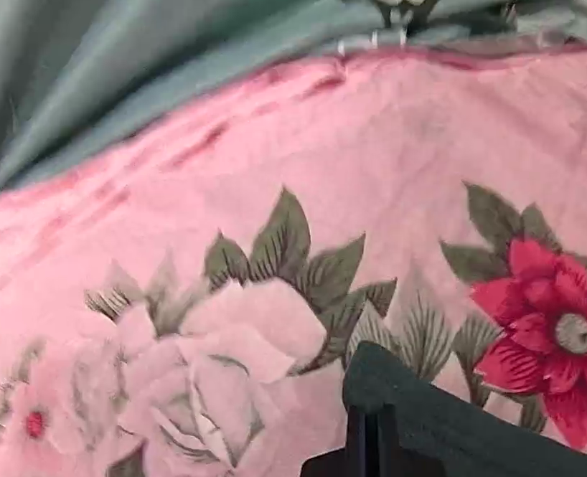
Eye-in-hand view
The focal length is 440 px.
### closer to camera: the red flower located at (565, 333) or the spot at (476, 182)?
The red flower located at (565, 333)

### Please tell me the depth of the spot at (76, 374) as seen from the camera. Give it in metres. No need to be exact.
0.21 m

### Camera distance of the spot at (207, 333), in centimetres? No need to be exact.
19 cm

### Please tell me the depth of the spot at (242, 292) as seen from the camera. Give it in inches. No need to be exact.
8 in

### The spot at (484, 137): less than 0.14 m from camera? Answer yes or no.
No

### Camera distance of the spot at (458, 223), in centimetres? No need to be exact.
18 cm

